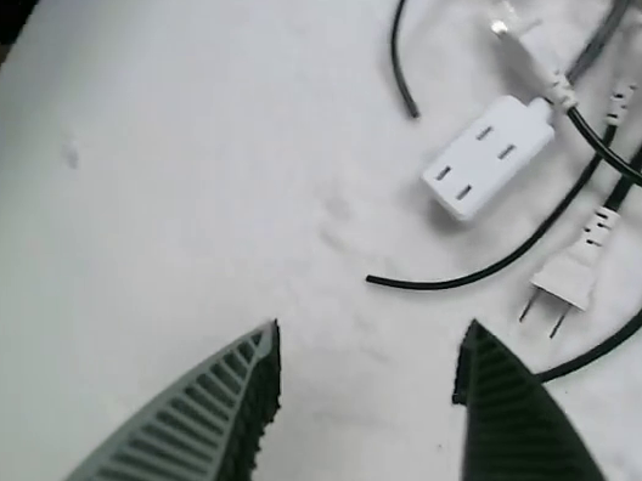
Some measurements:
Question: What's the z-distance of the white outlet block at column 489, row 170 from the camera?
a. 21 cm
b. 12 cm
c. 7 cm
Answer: a. 21 cm

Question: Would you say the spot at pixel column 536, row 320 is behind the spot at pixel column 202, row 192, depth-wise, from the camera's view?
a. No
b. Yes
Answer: a. No

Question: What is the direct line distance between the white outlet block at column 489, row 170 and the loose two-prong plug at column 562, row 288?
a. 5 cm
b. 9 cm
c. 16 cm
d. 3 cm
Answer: a. 5 cm

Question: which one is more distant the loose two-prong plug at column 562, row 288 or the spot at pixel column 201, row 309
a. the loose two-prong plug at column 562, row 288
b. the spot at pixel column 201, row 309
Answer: b. the spot at pixel column 201, row 309

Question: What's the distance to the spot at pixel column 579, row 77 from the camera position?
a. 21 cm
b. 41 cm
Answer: a. 21 cm

